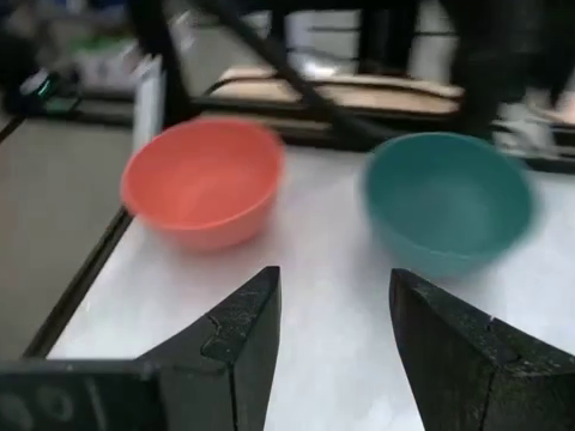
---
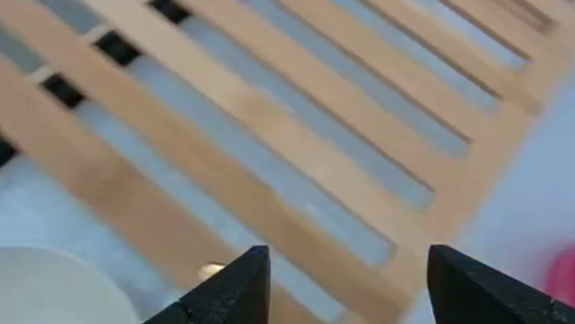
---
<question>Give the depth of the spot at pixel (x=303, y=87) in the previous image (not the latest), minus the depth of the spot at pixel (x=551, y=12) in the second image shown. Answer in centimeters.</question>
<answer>24.8 cm</answer>
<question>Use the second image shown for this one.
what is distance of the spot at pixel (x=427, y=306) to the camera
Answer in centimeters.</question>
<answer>About 32.5 cm</answer>
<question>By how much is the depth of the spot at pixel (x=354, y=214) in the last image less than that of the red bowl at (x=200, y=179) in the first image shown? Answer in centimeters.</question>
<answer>28.1 cm</answer>
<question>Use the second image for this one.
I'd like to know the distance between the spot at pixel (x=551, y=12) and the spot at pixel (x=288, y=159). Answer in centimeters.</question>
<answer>About 14.9 cm</answer>
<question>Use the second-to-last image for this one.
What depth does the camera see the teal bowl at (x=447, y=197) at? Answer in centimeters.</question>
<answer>About 39.4 cm</answer>
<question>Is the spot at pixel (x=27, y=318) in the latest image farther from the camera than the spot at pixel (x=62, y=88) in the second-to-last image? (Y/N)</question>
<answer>N</answer>
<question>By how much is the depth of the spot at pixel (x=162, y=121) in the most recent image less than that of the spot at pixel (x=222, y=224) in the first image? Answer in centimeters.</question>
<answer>16.5 cm</answer>
